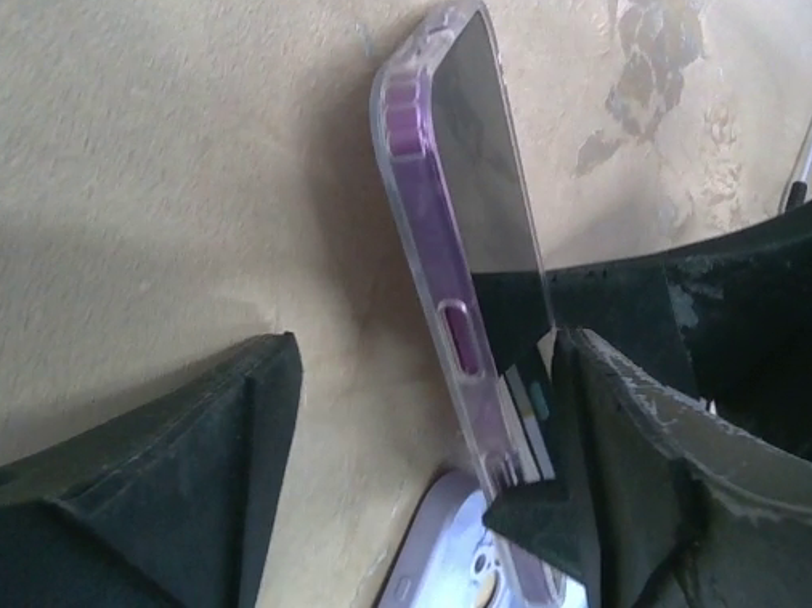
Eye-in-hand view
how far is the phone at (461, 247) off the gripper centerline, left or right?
Right 0.7cm.
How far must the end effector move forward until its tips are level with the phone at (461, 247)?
0.5cm.
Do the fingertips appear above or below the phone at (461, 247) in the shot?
Below.
